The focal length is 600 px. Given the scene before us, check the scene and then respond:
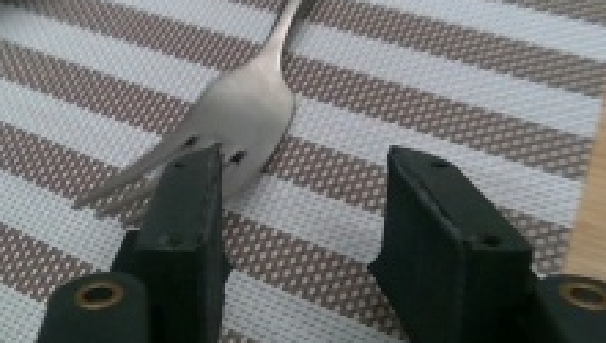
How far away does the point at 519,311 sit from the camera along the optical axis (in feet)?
0.241

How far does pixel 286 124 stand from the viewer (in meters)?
0.137

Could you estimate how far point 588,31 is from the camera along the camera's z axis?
147 mm

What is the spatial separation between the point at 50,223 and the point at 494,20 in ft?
0.381

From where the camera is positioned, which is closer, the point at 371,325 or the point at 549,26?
the point at 371,325

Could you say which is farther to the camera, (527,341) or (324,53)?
(324,53)

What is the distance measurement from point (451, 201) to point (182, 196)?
0.037 metres

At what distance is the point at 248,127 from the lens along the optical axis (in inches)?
5.41

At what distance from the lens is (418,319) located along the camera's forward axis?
0.085 m

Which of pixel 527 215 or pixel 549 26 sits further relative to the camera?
pixel 549 26

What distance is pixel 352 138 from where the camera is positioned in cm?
13.5

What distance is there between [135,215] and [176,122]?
25 millimetres

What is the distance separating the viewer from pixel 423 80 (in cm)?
14.2

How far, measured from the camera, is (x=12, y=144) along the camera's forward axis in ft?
0.456

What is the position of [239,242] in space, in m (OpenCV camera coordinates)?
(-0.013, 0.015, 0.124)

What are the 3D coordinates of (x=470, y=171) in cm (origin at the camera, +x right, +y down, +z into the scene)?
(3.5, 0.0, 13.0)

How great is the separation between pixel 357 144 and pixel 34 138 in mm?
77
